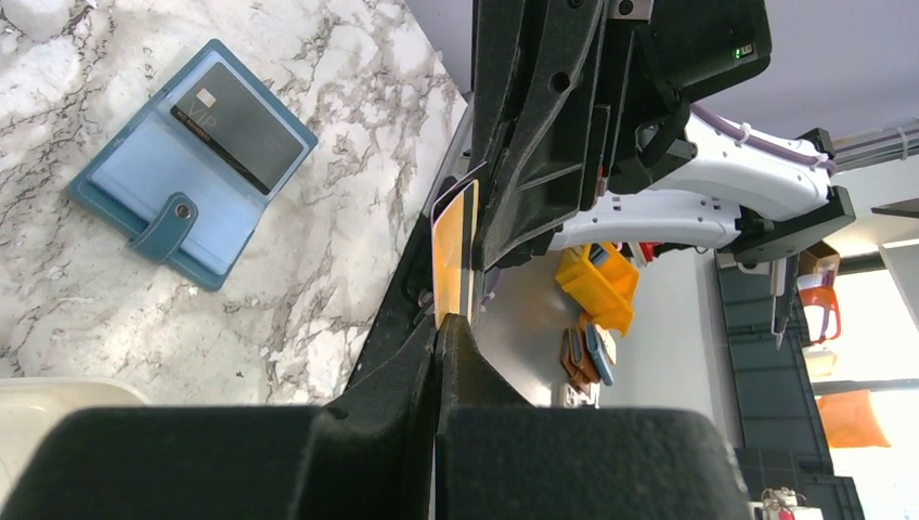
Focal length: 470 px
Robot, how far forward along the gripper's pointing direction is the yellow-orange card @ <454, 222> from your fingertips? 0.027 metres
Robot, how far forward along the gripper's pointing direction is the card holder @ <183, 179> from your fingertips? 0.164 metres
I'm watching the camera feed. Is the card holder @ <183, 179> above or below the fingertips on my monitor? Above
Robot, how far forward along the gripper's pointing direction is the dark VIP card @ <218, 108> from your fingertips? 0.220 metres
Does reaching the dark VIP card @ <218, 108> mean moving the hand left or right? Left
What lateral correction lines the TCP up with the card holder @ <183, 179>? Left 0.178 metres
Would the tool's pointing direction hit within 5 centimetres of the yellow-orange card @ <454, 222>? Yes
